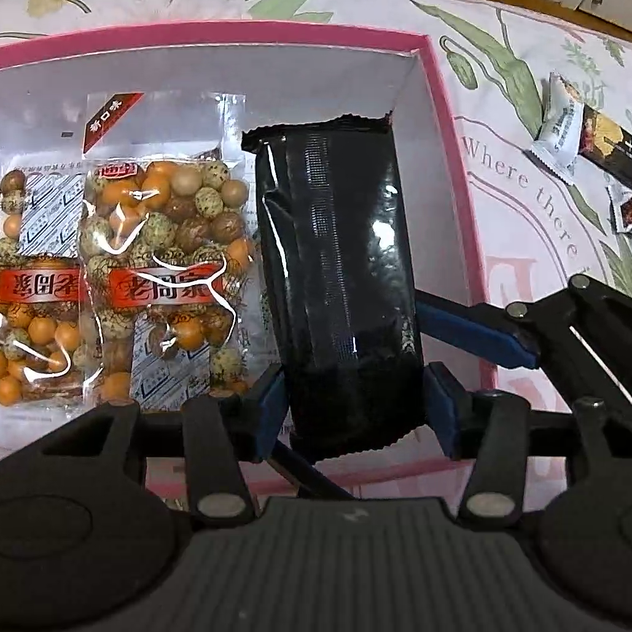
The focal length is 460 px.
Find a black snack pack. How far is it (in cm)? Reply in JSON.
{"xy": [328, 187], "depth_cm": 13.6}
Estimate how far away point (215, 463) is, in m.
0.07
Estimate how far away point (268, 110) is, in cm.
26.2
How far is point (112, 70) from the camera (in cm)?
20.4
